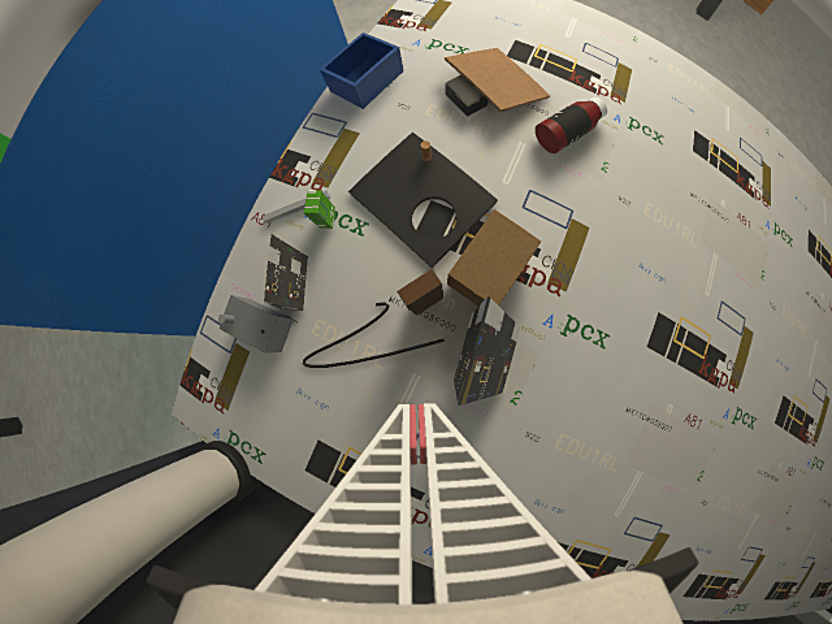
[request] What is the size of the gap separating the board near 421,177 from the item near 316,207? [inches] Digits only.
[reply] 1.0
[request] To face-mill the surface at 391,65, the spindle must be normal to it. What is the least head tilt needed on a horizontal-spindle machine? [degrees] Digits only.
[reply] 0
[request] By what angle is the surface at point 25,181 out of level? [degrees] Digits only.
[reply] 90
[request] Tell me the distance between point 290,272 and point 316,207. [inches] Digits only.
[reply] 3.0
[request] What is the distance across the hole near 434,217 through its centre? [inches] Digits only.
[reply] 2.1
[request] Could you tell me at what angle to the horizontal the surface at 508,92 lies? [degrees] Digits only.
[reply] 17
